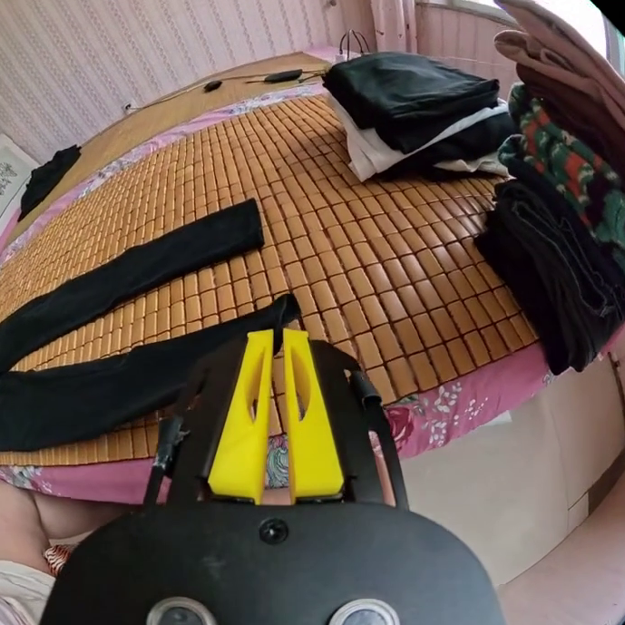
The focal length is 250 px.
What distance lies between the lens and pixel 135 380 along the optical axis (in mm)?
275

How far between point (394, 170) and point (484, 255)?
0.20 meters

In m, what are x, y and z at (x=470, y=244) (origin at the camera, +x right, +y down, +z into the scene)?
(0.225, -0.098, 0.322)

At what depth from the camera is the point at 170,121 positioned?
0.76 m

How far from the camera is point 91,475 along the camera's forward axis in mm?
224

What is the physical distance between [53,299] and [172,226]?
32.7 centimetres

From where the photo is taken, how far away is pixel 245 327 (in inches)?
11.58

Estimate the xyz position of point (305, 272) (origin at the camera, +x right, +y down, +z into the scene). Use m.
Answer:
(-0.009, -0.052, 0.330)

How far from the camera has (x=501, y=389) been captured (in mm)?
249

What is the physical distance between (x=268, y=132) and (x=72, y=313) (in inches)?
23.66

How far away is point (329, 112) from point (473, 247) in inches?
20.28

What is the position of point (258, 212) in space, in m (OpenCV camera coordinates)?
(-0.081, -0.159, 0.381)

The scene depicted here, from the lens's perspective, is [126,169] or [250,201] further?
[126,169]

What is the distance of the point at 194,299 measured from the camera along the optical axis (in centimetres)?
32.7

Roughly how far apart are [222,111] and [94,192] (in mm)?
517

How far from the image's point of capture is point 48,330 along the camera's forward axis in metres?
0.33

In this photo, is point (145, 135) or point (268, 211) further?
point (145, 135)

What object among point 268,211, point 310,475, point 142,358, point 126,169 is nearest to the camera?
point 310,475

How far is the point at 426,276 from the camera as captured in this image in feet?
1.02

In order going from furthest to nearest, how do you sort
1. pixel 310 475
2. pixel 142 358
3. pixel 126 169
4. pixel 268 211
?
pixel 126 169
pixel 268 211
pixel 142 358
pixel 310 475

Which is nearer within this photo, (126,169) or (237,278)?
(237,278)

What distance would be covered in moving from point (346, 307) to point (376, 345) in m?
0.06

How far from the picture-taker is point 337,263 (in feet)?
1.08
